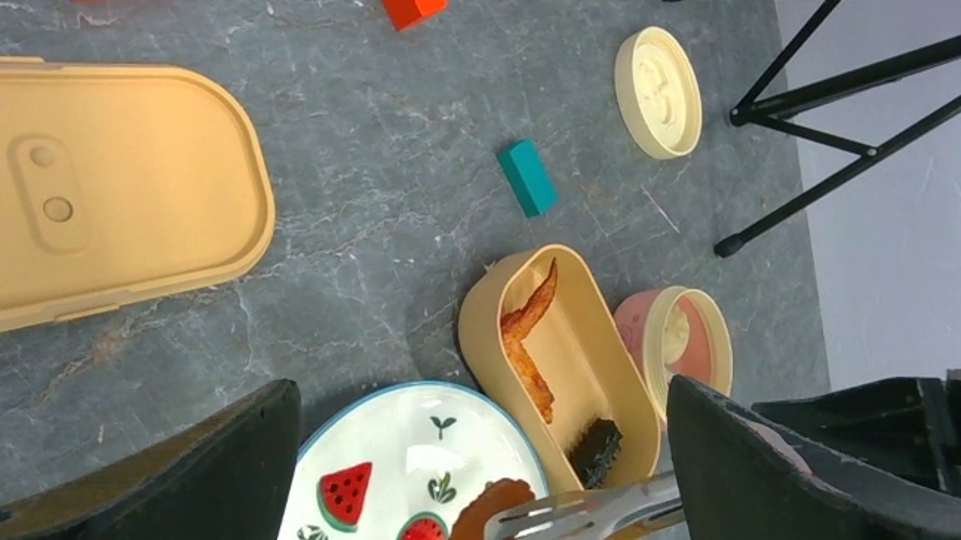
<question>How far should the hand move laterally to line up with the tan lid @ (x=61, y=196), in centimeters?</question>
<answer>Roughly 16.9 cm to the left for the tan lid @ (x=61, y=196).</answer>
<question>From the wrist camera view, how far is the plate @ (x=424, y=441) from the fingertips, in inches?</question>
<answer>9.0 in.</answer>
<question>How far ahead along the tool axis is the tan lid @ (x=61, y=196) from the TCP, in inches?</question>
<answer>4.7 in forward.</answer>
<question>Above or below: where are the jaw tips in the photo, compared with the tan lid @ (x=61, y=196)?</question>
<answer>In the photo, the jaw tips are below the tan lid @ (x=61, y=196).</answer>
